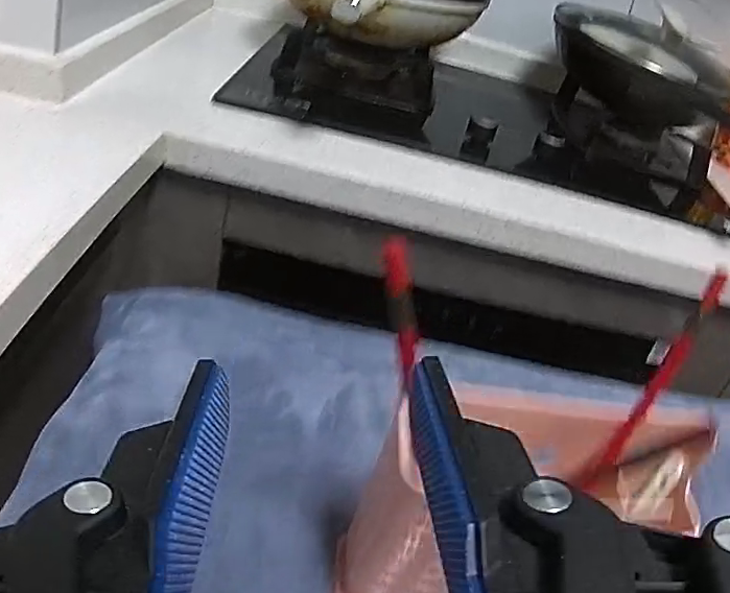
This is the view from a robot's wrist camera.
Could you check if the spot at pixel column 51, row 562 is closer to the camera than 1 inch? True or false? false
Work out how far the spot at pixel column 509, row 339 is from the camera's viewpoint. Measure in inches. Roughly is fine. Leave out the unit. 31
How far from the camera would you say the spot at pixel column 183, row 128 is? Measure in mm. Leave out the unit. 655
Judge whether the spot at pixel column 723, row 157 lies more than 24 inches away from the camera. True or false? true
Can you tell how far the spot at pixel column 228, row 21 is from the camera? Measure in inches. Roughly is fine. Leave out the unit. 41
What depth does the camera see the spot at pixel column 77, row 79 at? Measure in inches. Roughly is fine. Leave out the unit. 26
